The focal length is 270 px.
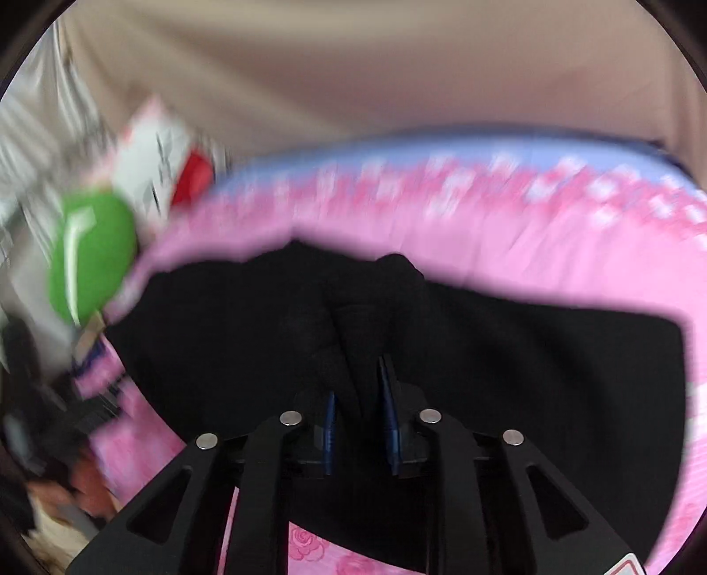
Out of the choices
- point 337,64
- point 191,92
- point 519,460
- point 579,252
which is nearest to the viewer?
point 519,460

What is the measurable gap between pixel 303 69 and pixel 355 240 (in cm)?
27.3

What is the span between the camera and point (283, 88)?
13.38 inches

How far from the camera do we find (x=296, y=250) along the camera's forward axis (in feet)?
0.92

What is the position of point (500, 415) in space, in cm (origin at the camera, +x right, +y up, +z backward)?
(8.0, -6.5, -12.2)

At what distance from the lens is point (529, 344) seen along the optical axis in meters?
0.14

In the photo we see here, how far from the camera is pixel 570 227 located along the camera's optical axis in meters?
0.19

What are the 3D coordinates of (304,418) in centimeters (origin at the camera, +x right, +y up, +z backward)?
(-1.5, -3.9, -8.0)

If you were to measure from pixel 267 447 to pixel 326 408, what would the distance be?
29 mm

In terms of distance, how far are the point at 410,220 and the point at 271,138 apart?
0.39 m

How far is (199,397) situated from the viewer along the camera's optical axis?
202 mm

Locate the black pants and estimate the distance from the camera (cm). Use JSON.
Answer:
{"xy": [507, 376], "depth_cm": 13.4}

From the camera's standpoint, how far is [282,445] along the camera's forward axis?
68 mm

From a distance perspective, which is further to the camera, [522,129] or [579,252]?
[522,129]

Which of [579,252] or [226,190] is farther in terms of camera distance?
[226,190]

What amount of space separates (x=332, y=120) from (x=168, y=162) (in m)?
0.45

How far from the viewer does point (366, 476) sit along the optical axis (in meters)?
0.12

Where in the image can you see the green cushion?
[90, 256]

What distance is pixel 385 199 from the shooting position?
0.32 meters

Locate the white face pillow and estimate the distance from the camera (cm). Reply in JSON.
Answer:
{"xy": [154, 163], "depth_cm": 49.5}
